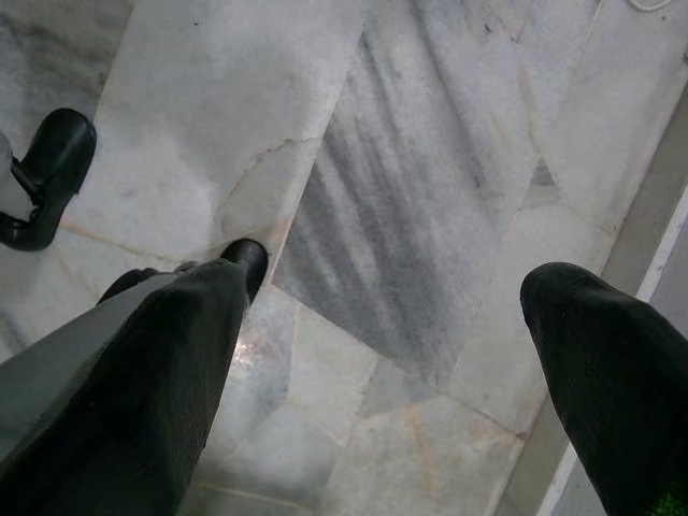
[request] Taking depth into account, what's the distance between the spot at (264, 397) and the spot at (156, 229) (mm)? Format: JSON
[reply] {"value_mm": 286}
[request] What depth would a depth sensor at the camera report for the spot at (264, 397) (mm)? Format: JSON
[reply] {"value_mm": 642}
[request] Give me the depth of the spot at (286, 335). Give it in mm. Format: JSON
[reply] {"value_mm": 637}
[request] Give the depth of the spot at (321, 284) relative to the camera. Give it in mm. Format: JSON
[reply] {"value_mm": 636}
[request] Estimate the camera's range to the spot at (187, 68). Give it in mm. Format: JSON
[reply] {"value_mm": 577}
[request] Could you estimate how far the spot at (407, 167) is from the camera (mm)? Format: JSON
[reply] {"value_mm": 638}
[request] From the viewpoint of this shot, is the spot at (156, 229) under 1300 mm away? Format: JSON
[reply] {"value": true}
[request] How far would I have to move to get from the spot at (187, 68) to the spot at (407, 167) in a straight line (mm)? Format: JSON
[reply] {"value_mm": 331}
